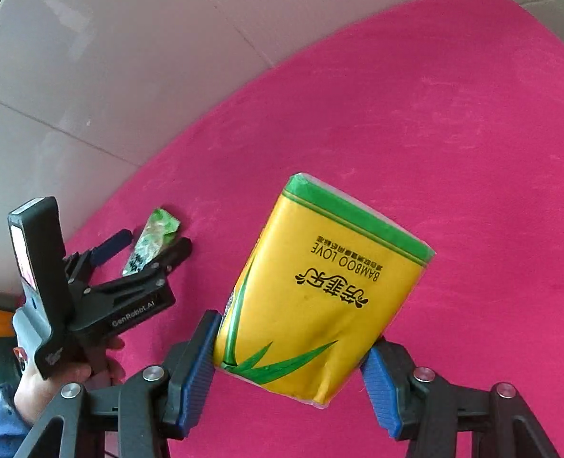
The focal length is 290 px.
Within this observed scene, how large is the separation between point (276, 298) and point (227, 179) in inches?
6.64

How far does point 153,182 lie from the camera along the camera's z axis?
291 mm

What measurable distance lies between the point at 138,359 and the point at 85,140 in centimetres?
23.3

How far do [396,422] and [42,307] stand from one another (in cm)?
19.0

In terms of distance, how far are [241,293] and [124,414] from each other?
0.167 feet

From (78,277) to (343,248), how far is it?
254 millimetres

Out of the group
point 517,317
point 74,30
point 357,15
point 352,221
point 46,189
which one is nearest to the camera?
point 352,221

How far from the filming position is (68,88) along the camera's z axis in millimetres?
183

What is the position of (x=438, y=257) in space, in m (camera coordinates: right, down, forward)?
(0.088, 0.016, 0.149)

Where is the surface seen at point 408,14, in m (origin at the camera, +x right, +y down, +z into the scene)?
(0.106, -0.184, 0.184)

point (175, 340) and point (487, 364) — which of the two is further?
point (175, 340)

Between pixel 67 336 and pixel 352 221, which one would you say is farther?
pixel 67 336

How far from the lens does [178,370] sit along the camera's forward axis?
0.076 meters

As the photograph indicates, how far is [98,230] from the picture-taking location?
341 millimetres

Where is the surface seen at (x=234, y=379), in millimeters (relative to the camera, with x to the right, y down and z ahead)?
(-36, 112, 198)

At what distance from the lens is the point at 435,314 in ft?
0.471

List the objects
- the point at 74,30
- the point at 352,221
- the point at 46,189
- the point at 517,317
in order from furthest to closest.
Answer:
the point at 46,189
the point at 74,30
the point at 517,317
the point at 352,221

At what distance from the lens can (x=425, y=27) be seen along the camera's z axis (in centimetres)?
17.5

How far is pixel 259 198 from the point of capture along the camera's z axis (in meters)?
0.217

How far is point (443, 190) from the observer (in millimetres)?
154

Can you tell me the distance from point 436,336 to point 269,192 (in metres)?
0.148

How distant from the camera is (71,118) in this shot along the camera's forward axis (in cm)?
21.2

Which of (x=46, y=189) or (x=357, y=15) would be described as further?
(x=46, y=189)
